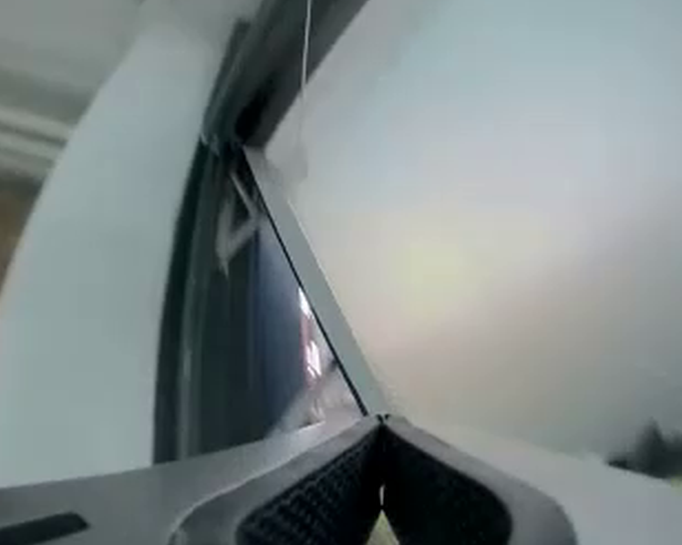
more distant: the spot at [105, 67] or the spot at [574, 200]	spot at [105, 67]
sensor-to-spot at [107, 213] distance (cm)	53.0
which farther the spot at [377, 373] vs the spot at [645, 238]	spot at [377, 373]
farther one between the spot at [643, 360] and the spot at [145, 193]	spot at [145, 193]
